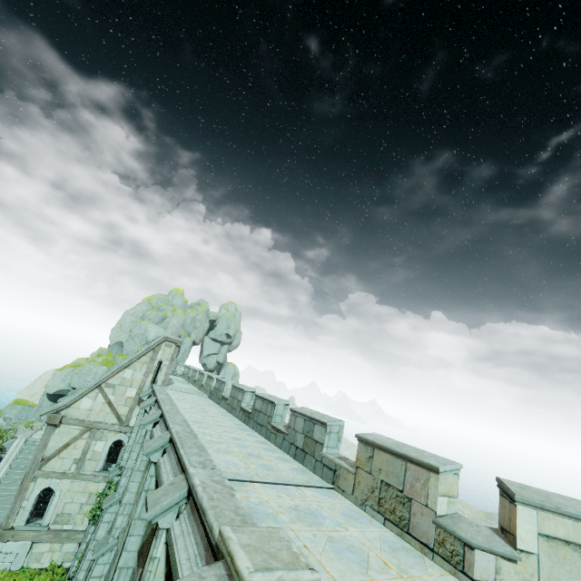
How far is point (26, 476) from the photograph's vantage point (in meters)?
15.8

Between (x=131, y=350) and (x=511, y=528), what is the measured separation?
119 ft

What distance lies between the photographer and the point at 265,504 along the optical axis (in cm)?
556

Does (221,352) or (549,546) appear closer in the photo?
(549,546)

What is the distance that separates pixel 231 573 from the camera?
3.23 metres

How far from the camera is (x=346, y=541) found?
4898 mm

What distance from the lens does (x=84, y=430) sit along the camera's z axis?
17.3 metres

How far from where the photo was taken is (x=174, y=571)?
455 cm

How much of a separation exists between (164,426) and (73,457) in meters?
11.1

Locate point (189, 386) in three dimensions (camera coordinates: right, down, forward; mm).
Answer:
(-8515, 8057, 24438)

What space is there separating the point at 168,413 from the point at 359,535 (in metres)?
8.10

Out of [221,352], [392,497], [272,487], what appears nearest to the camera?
[392,497]

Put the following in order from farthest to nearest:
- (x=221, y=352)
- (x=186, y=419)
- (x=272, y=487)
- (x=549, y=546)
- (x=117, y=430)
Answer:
1. (x=221, y=352)
2. (x=117, y=430)
3. (x=186, y=419)
4. (x=272, y=487)
5. (x=549, y=546)

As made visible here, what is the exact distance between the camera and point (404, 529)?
5551 mm

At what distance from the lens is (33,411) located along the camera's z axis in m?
30.6

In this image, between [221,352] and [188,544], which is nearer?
[188,544]

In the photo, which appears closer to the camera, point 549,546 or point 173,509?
point 549,546

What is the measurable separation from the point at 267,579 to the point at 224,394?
15926mm

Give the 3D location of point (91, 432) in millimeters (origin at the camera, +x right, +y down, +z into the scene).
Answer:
(-11961, 8528, 17438)

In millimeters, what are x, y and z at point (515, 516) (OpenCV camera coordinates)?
(3622, 3637, 4684)

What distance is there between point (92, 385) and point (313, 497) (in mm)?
16843

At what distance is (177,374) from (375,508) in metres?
30.4

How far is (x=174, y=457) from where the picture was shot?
789 cm
